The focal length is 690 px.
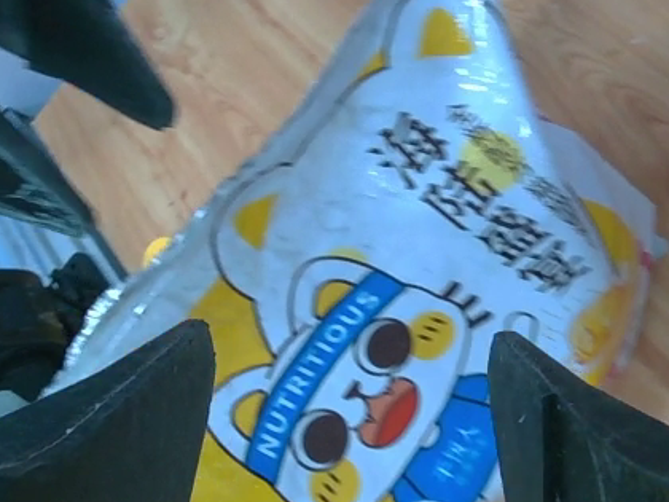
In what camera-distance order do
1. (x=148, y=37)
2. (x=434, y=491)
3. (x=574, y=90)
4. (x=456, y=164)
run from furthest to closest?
(x=148, y=37), (x=574, y=90), (x=434, y=491), (x=456, y=164)

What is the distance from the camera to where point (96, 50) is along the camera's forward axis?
0.23 m

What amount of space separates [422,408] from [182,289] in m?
0.12

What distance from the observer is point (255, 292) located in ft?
0.89

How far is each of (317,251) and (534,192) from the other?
0.09 m

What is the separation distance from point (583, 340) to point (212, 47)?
45.0 cm

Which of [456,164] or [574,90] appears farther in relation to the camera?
[574,90]

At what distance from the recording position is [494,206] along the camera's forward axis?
268 millimetres

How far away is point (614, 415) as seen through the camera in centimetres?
9.0

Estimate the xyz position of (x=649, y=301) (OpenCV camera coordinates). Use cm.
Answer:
(19.3, 3.1, 40.7)

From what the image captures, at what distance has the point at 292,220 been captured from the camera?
0.872ft

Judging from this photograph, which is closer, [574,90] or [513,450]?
[513,450]

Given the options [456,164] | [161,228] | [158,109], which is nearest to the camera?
[158,109]

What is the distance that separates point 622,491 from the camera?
67mm

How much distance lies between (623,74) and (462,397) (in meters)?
0.26

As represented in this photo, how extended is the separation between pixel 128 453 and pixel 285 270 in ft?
0.57

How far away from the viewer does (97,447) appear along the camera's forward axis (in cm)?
9.2

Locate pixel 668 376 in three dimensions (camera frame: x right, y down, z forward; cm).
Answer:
(20.0, 7.5, 39.5)

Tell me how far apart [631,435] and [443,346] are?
216 millimetres

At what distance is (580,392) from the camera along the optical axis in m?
0.10

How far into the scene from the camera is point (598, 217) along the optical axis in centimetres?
30.1

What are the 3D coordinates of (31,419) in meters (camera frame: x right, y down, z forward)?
(-0.042, 0.023, 0.096)

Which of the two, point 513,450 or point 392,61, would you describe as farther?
point 392,61
